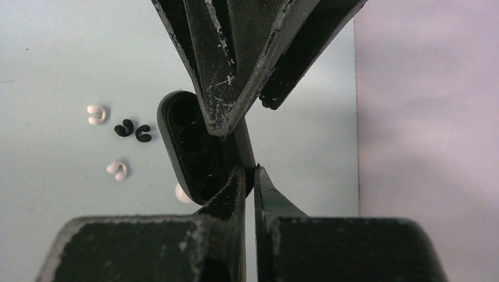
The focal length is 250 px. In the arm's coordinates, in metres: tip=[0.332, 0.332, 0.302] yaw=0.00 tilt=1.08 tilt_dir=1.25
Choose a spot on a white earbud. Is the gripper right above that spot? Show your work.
White earbud: pixel (116, 164)
Where the gripper would land: (161, 170)
Error right in the image ~ -0.062 m
Error up in the image ~ 0.008 m
Image right, in the arm's axes = (cos(yaw), sin(yaw)) = (cos(0.00), sin(0.00)) = (1.000, 0.000)
Image up, in the arm's axes = (-sin(yaw), cos(yaw)) = (0.000, 1.000)
Move = error right * image right + error up * image up = -0.062 * (1.000, 0.000) + 0.008 * (0.000, 1.000) = (-0.062, 0.008) m
New position = tip + move = (0.332, 0.332) + (-0.062, 0.008) = (0.270, 0.340) m
Length of the move = sqrt((-0.062)**2 + 0.008**2) = 0.063 m
Lined up (within 0.02 m)? 0.063 >= 0.02, so no
